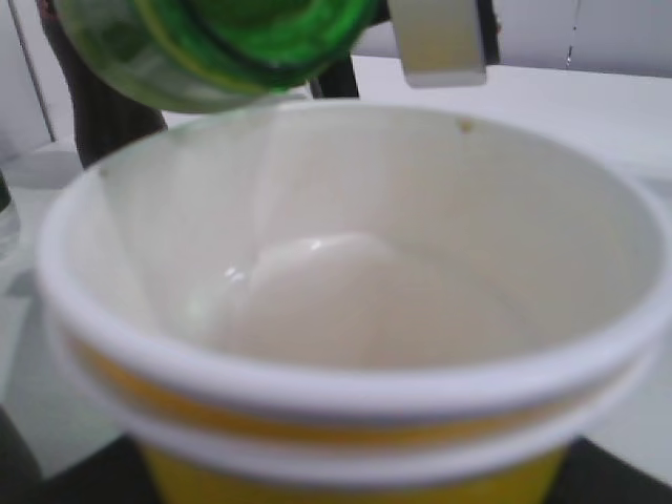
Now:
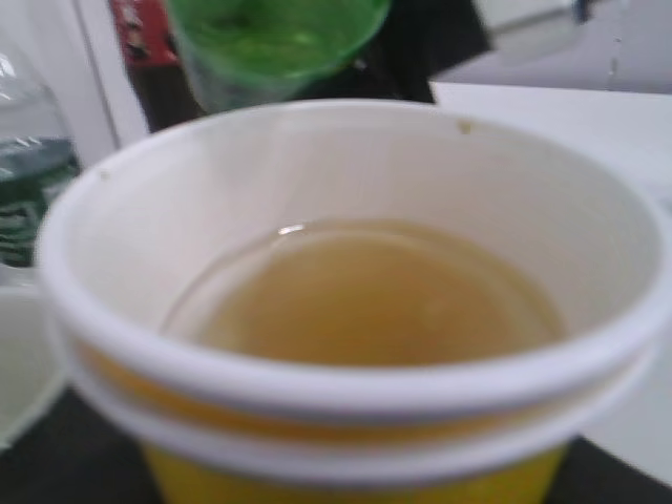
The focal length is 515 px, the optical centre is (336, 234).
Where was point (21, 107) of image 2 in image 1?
out of view
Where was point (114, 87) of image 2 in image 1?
[39, 48]
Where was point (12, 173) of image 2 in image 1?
out of view
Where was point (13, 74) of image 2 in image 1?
out of view
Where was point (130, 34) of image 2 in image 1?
out of view
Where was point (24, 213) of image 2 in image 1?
out of view
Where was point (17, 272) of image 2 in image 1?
out of view
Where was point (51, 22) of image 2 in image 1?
out of view
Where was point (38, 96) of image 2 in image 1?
out of view
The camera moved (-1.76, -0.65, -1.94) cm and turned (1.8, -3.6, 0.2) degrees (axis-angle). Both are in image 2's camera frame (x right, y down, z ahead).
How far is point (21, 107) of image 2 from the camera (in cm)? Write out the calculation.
In image 1: out of view, so can't triangulate
Depth: about 28.5 cm
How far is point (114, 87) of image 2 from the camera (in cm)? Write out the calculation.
In image 1: (39, 48)
Lens distortion: small
Without the rotation = (39, 48) rotated by (-1.8, 3.6, -0.2) degrees = (83, 73)
Disparity in x = 83 - 114 = -31 px
Pixels from centre = 83 - 336 = -253 px
Depth = (focal length * move right - pixels from centre * move ahead) / disparity = (515 * (-1.76) - (-253) * (-1.94)) / (-31) = (-906.4 - 490.82) / (-31) = -1397.22 / (-31) = 45.1 cm
